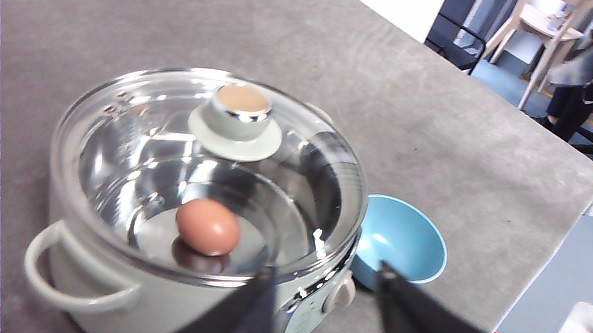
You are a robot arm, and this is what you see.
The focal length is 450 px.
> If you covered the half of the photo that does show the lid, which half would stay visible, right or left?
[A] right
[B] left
A
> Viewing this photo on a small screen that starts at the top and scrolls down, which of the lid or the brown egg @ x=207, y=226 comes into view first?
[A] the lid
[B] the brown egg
A
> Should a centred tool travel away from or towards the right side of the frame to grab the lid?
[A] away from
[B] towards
A
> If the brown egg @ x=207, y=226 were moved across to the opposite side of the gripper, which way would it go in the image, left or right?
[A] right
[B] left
A
